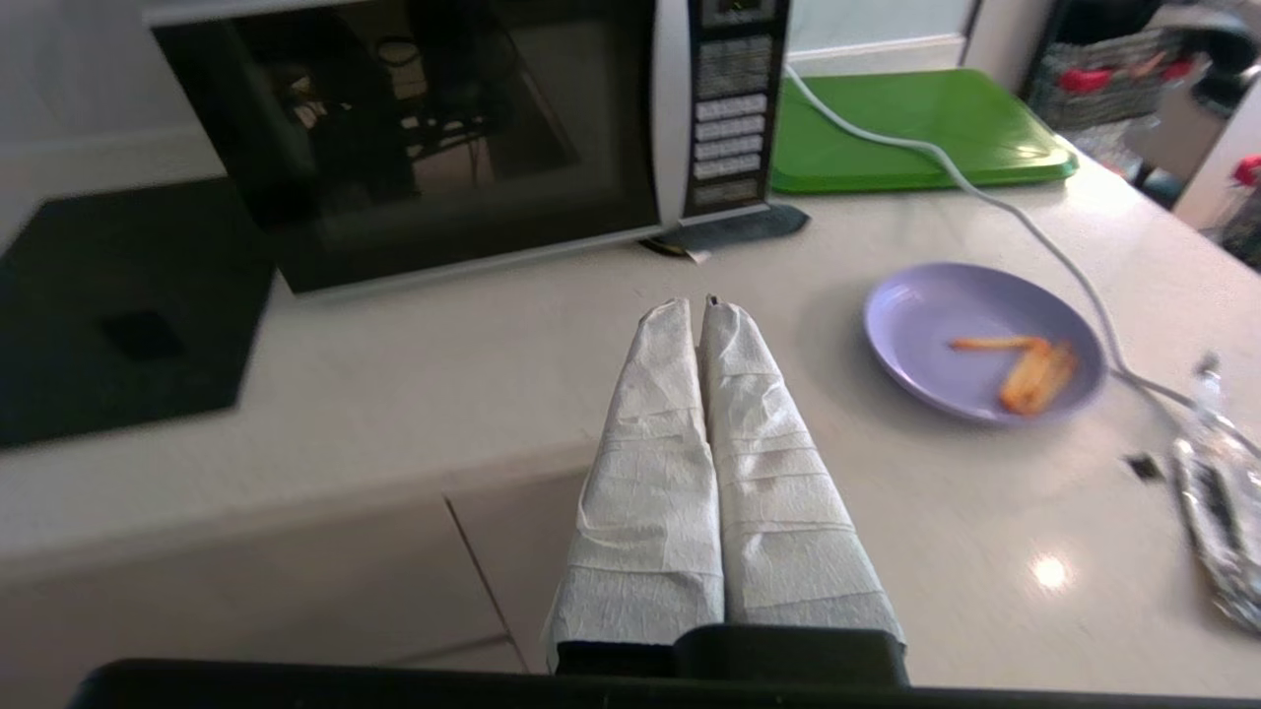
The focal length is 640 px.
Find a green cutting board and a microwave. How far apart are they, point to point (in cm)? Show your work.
Green cutting board: pixel (952, 109), depth ≈ 85.6 cm
Microwave: pixel (448, 134), depth ≈ 52.3 cm
Offset in the image plane ≈ 60.8 cm
Depth offset = 85.6 − 52.3 = 33.3 cm
Straight-line distance = √(offset in the image plane² + depth offset²) = √(60.8² + 33.3²) = 69.3 cm
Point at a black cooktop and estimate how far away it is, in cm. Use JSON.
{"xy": [138, 264], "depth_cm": 71.8}
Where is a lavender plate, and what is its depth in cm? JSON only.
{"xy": [948, 301], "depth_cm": 61.7}
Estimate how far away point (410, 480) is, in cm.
49.8
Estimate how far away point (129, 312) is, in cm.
66.3
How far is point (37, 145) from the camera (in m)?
0.818
